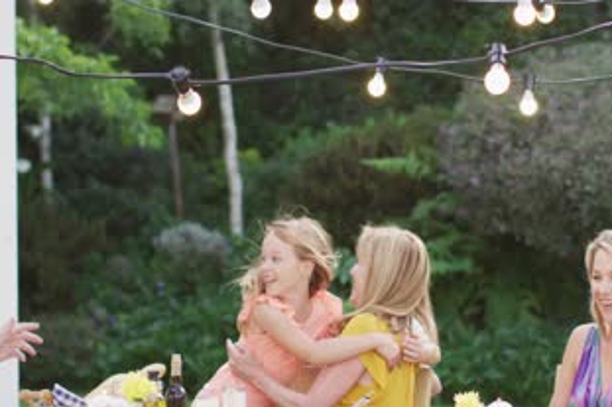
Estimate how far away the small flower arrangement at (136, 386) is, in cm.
607.6
